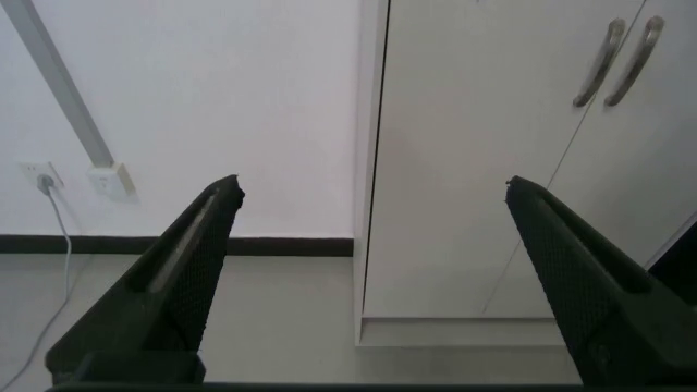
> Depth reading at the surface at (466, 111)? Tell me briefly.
Somewhere near 44.7 cm.
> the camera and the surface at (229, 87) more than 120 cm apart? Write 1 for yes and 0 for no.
0
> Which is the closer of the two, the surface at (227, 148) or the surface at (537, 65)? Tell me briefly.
The surface at (537, 65) is the nearer one.
